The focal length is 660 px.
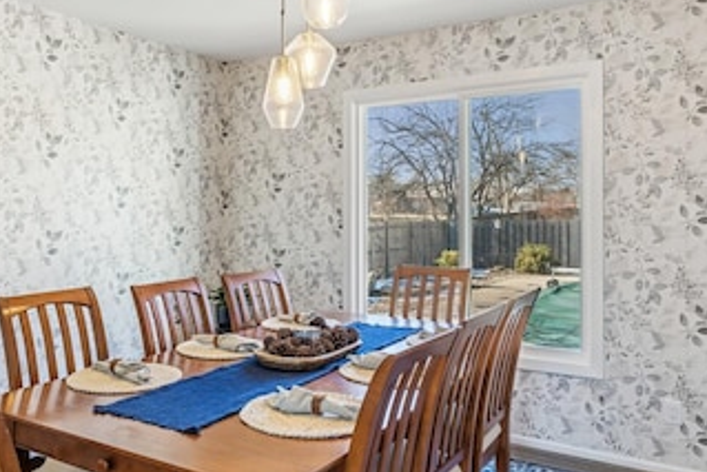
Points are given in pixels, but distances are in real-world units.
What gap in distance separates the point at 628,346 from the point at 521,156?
117 centimetres

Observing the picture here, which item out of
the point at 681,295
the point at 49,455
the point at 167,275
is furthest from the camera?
the point at 167,275

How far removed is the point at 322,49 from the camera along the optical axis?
2412 mm

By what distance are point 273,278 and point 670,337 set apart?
199cm

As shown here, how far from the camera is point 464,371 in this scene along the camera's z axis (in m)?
2.12

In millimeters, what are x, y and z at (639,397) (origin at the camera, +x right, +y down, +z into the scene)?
(1409, 814, 3592)

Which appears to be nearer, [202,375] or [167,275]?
[202,375]

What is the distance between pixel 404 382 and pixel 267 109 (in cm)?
129

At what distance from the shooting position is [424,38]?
406 centimetres

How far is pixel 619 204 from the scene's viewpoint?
11.9 ft

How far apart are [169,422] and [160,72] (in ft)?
9.90

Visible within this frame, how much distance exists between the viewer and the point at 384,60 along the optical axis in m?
4.18

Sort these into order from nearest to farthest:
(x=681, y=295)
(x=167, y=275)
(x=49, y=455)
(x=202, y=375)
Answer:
(x=49, y=455) → (x=202, y=375) → (x=681, y=295) → (x=167, y=275)

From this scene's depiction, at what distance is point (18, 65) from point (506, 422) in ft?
9.57

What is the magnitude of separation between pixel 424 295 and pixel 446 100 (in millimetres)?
1293

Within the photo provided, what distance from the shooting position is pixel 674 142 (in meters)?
3.50

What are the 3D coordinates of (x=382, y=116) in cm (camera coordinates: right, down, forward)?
(16, -78, 435)

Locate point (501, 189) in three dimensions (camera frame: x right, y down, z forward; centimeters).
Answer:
(84, -28, 403)

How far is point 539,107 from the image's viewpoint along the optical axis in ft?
12.8

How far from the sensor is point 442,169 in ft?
13.8

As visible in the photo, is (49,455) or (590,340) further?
(590,340)

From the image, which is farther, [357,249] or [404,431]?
[357,249]

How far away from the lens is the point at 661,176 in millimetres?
3531
